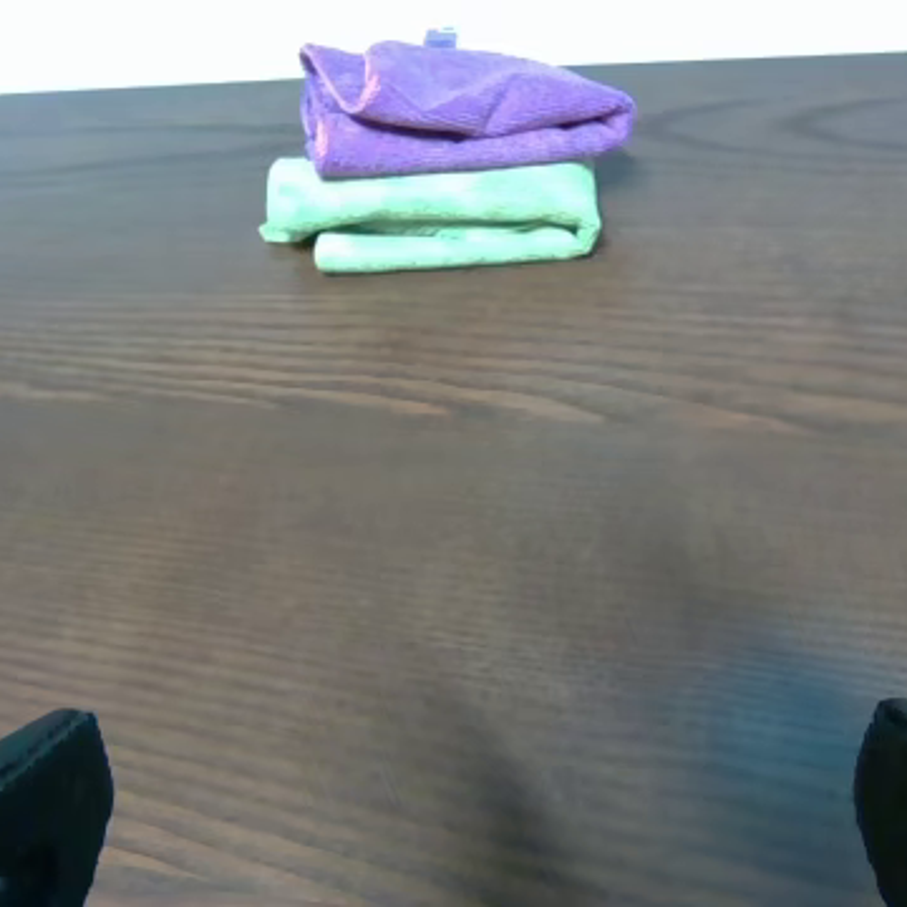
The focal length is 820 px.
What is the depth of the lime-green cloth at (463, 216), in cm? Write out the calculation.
Physical span ≈ 16.1 cm
Endpoints: (268, 214), (598, 218)
Span in pixels = sqrt((598 - 268)^2 + (218 - 214)^2) = 330 px
Distance = focal length * physical span / span in pixels = 820 * 16.1 / 330 = 40.0 cm
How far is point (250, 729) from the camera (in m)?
0.244
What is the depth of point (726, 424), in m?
0.306
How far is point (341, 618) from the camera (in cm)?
26.7
